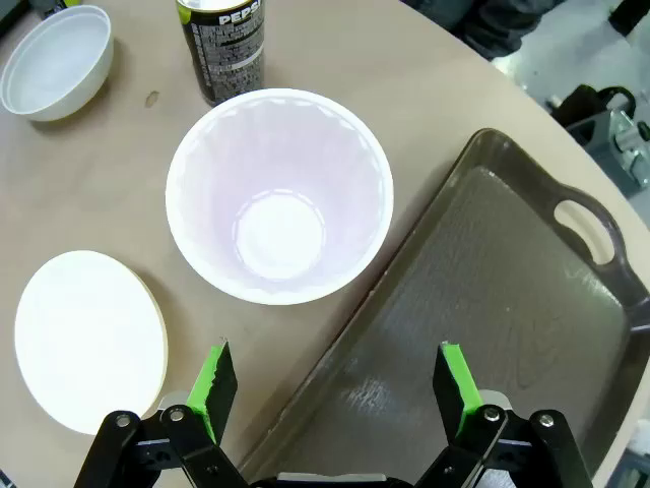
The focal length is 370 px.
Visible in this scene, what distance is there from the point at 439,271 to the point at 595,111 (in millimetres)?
1322

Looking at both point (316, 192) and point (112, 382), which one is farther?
point (316, 192)

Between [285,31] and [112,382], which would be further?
[285,31]

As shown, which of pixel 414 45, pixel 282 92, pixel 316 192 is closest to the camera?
pixel 282 92

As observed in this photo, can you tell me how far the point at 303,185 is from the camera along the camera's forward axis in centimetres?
24.2

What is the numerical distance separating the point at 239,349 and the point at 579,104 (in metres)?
1.482

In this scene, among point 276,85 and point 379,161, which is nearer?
point 379,161

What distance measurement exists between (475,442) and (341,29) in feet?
1.051

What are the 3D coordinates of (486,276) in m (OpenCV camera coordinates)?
(0.121, 0.018, 0.266)

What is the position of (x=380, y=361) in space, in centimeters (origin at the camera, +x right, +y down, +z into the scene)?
(3.5, 7.6, 24.6)

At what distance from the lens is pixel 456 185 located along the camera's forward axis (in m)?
0.271

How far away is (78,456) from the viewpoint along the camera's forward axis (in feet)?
0.675

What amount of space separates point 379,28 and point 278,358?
0.951ft

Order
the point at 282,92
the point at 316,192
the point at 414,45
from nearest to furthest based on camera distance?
the point at 282,92 < the point at 316,192 < the point at 414,45

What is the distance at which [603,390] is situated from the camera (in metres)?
0.267

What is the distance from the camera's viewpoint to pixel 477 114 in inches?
11.42

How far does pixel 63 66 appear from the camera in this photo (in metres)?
0.235

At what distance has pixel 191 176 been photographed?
0.524ft

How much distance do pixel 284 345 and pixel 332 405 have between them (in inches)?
2.09

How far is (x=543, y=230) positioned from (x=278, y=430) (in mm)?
261

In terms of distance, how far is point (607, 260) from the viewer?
0.286m

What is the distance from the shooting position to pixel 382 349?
0.248m

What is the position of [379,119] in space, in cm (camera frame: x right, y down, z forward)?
(3.9, -10.4, 27.6)
